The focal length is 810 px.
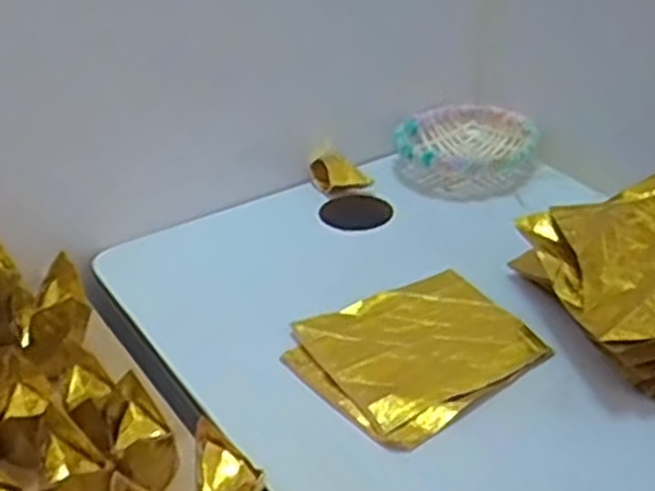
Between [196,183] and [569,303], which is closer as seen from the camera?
[569,303]

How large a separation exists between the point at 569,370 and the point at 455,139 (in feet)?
1.037

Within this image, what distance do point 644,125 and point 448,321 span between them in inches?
7.97

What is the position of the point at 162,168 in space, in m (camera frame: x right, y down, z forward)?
(-0.195, -0.092, 0.989)

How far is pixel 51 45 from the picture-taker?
0.952m

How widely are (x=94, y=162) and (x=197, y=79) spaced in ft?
0.599

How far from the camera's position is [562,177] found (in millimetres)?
687

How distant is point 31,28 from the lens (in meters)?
0.950

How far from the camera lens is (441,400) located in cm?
46.5

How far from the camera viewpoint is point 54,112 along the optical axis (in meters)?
0.989

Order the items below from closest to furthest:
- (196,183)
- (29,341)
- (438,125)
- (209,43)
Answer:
(29,341)
(438,125)
(209,43)
(196,183)

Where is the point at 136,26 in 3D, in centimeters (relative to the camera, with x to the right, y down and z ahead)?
(-20.8, -24.1, 91.2)

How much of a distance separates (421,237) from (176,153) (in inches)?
15.46

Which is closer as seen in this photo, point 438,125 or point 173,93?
point 438,125

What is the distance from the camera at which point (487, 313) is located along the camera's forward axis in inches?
21.02

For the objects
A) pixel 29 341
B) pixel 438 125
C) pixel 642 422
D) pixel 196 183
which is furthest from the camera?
pixel 196 183

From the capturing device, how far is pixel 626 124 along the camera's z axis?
585 millimetres

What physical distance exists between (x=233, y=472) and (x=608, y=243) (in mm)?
277

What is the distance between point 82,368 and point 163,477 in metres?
0.087

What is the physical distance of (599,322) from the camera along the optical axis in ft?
1.507

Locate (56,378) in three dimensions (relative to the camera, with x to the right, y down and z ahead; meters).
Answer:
(-0.155, 0.077, 0.486)

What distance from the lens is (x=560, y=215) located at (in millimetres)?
554

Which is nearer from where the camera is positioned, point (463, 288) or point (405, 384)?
point (405, 384)
